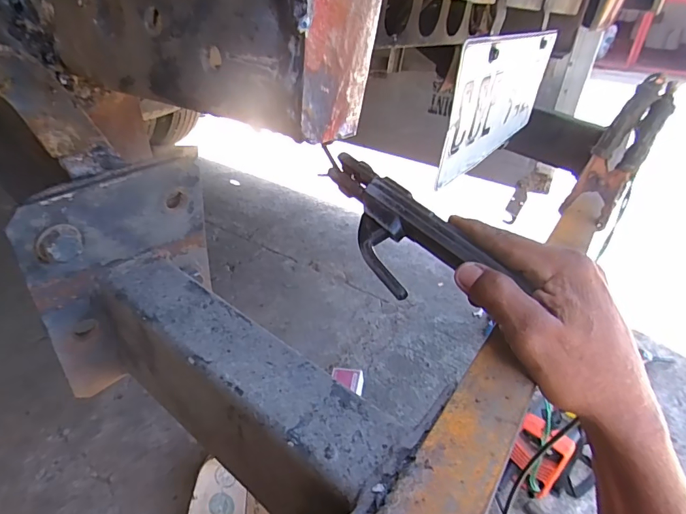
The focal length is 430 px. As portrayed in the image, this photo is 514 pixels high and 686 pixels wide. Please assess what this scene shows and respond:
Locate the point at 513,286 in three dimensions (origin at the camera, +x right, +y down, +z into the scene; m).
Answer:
(0.101, 0.018, 0.261)

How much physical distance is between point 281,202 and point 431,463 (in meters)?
1.867

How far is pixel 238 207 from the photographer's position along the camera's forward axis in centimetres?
191.6

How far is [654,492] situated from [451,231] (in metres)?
0.184

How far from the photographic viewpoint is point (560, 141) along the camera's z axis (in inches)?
33.28

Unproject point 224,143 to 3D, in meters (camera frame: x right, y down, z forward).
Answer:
(-0.651, -0.622, 2.364)

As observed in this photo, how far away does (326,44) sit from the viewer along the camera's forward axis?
19.5 cm

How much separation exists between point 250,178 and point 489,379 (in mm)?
2107

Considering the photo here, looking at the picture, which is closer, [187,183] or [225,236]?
[187,183]

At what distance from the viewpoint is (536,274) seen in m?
0.262

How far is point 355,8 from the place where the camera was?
0.204 metres

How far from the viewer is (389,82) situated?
1.641 m

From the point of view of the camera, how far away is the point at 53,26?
27.6 centimetres

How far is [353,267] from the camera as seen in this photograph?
63.19 inches

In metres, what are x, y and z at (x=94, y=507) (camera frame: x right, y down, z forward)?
(-0.475, 0.480, 0.821)

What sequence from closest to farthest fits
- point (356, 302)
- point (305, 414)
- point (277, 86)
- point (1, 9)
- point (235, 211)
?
point (277, 86) < point (305, 414) < point (1, 9) < point (356, 302) < point (235, 211)

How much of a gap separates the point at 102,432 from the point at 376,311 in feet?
2.666

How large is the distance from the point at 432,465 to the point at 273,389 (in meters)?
0.090

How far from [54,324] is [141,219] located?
9.1 centimetres

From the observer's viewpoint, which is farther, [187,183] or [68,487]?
[68,487]

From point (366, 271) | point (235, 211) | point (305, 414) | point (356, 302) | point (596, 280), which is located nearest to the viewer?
point (305, 414)

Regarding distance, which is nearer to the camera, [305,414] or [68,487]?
[305,414]

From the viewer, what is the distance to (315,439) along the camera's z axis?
0.703 ft
